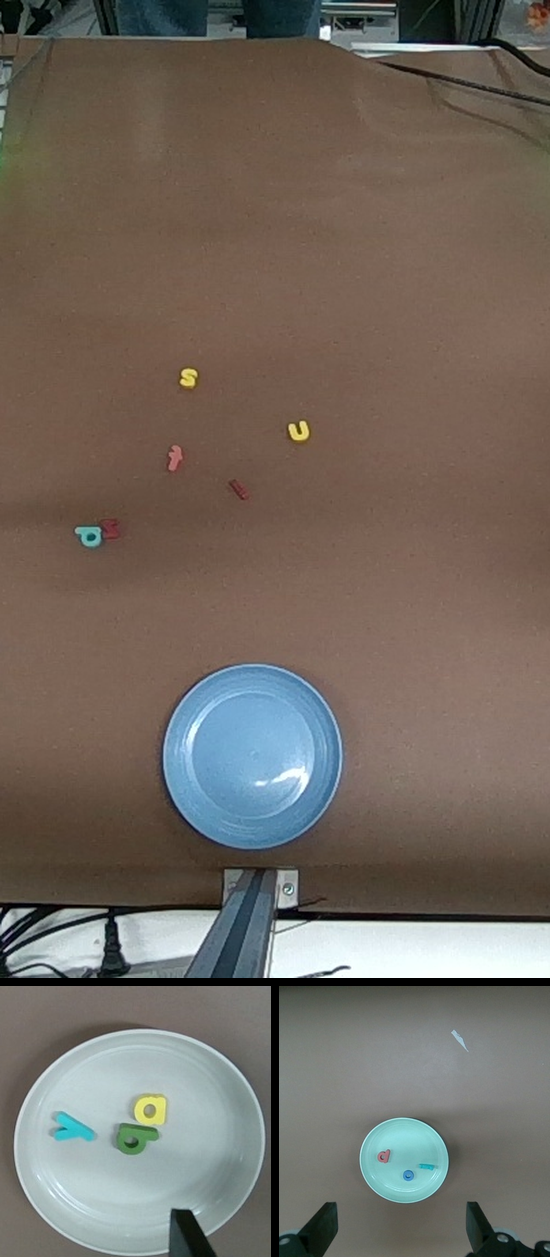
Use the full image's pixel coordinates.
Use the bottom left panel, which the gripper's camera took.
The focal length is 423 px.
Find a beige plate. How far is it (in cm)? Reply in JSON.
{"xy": [218, 1184], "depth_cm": 35.7}
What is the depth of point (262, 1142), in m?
0.328
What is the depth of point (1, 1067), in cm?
34.2
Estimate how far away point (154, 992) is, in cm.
32.4
